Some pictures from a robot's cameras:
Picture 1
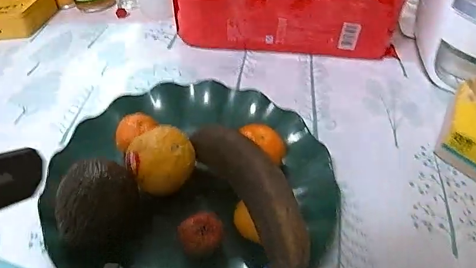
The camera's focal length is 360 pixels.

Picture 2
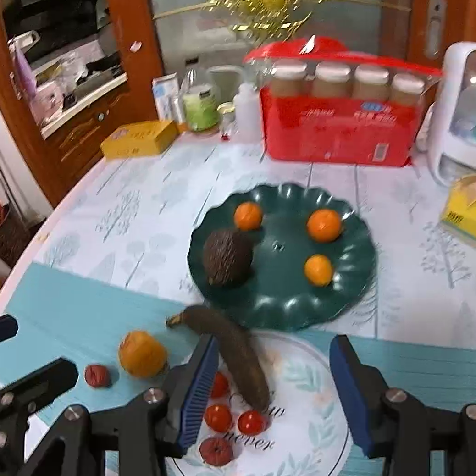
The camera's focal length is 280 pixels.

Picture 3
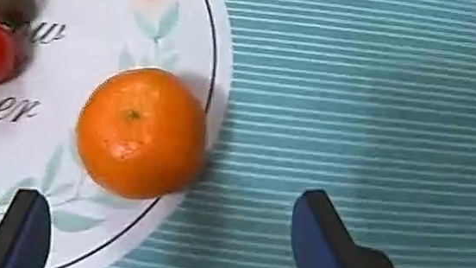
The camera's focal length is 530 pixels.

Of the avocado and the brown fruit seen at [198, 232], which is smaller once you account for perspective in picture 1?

The brown fruit

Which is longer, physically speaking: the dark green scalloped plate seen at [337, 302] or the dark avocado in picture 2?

The dark green scalloped plate

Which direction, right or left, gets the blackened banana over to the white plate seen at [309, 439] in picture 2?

Right

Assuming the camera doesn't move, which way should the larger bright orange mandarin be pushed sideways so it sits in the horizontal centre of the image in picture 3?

Right

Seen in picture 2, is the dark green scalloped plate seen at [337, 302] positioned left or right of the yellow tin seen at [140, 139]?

Right

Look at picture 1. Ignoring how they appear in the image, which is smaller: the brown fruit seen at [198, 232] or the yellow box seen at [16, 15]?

The brown fruit

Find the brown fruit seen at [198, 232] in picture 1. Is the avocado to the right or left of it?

Left

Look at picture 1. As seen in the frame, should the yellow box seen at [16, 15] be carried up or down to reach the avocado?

Down

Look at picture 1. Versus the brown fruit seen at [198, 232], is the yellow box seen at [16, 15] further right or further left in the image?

Left

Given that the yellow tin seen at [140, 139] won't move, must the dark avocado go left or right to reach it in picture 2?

Left

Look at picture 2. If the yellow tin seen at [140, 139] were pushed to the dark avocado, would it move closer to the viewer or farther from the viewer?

Closer

